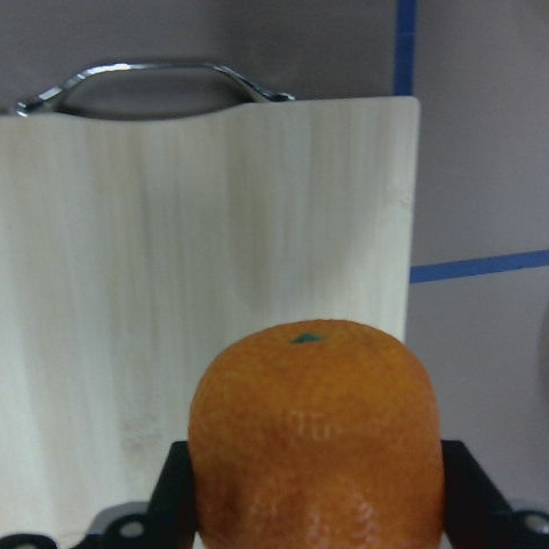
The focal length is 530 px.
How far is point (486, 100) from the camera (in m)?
0.273
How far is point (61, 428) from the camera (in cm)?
26.3
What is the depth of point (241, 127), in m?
0.241
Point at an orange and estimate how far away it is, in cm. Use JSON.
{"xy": [315, 430], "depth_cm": 13.0}
